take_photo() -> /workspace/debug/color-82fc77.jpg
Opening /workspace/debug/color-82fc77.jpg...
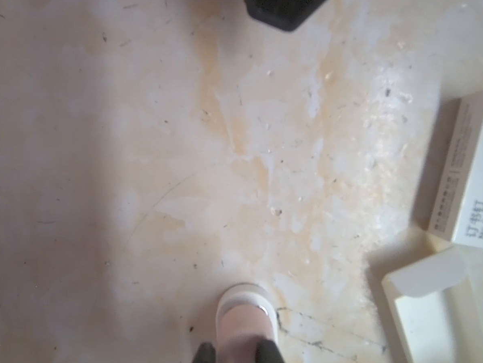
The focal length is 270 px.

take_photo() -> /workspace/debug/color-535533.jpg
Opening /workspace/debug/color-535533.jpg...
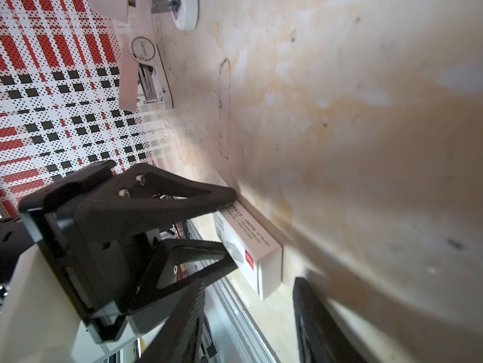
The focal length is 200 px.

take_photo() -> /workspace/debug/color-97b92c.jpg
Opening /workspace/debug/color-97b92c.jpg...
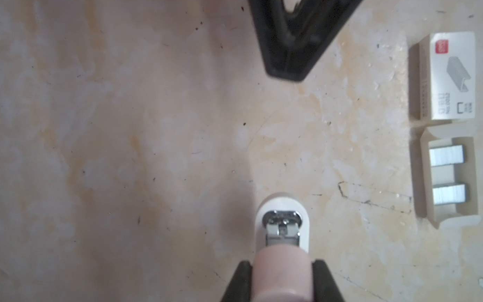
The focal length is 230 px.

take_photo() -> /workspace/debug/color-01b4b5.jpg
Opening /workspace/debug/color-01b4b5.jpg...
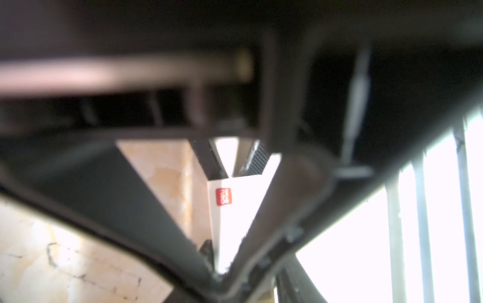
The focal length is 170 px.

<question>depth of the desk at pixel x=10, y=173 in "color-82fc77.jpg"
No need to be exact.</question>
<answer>120 millimeters.</answer>
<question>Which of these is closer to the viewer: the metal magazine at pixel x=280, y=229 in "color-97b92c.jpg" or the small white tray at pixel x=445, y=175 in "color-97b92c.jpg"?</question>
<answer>The metal magazine.</answer>
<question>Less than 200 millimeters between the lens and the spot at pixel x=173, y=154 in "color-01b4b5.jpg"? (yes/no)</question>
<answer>Yes.</answer>
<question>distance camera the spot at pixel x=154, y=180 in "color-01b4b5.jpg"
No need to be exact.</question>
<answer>101 millimeters.</answer>
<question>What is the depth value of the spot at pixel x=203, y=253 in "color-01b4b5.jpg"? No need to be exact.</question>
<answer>81 millimeters.</answer>
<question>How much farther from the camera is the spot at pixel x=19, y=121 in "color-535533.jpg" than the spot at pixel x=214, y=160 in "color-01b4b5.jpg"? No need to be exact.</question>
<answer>461 millimeters.</answer>
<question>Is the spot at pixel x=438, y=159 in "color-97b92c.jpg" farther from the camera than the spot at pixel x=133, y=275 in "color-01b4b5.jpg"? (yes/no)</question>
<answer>Yes.</answer>
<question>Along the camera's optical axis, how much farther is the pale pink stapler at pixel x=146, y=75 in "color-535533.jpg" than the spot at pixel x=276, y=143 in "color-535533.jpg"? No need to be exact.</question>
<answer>122 millimeters.</answer>
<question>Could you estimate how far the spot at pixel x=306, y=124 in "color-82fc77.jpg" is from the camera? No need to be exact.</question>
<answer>118 millimeters.</answer>
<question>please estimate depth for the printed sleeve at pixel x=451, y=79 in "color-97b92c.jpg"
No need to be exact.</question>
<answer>135 millimeters.</answer>
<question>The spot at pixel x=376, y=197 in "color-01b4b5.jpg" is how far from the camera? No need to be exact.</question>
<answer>108 millimeters.</answer>
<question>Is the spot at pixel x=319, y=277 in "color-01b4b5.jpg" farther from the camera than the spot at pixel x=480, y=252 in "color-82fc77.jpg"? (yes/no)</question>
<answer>No.</answer>
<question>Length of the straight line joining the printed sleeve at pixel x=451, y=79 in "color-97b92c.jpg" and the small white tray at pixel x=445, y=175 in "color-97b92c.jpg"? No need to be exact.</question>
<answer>66 millimeters.</answer>
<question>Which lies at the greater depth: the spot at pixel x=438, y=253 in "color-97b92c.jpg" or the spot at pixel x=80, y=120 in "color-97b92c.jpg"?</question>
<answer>The spot at pixel x=80, y=120 in "color-97b92c.jpg".</answer>
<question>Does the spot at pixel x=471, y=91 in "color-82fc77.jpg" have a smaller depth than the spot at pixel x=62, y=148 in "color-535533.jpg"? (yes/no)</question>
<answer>Yes.</answer>
